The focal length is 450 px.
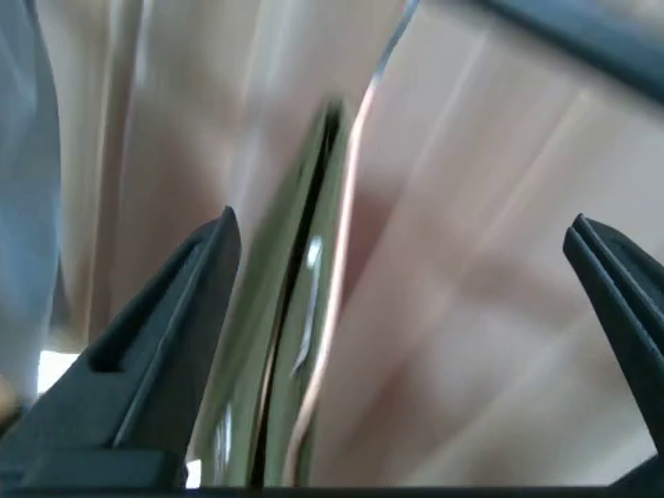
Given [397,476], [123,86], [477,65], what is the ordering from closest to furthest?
1. [477,65]
2. [123,86]
3. [397,476]

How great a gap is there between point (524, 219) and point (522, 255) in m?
0.047

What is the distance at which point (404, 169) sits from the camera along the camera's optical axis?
0.476 meters

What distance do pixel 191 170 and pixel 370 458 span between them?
587 millimetres

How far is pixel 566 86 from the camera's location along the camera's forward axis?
1.230 ft

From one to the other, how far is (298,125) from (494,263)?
269 mm

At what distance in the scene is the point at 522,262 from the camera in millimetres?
490

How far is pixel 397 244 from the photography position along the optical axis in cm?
53.5

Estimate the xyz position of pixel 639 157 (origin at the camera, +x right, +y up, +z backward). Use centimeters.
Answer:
(28.1, 8.4, -38.3)

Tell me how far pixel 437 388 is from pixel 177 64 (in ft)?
1.770

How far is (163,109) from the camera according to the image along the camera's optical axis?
0.538m

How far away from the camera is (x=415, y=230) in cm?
51.5

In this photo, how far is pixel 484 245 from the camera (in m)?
0.494

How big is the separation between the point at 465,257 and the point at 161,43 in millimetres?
407

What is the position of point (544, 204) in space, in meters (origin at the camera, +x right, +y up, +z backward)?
(0.218, 0.046, -0.442)

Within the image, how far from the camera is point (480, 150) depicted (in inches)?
17.09

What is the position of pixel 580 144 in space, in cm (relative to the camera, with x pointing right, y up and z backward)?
(23.1, 9.7, -39.7)

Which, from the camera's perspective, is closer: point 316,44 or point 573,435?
point 316,44

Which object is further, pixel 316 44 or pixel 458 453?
pixel 458 453

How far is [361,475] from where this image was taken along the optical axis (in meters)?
0.850

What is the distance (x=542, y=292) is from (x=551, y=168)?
157 mm

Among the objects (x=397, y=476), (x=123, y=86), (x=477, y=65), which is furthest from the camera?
(x=397, y=476)
